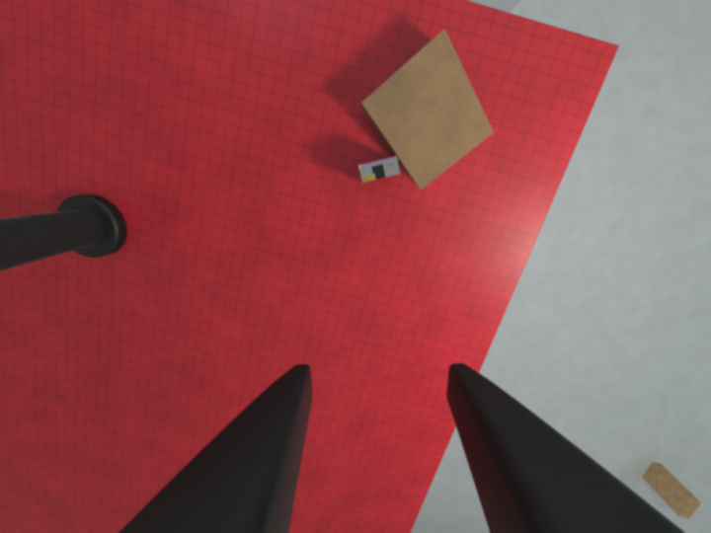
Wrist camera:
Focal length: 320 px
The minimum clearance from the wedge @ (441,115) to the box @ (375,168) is 5 mm.
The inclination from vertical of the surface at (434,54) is 72 degrees.
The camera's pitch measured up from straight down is 16 degrees.
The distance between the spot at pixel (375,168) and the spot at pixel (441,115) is 112 mm.
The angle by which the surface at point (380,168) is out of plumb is 90 degrees.
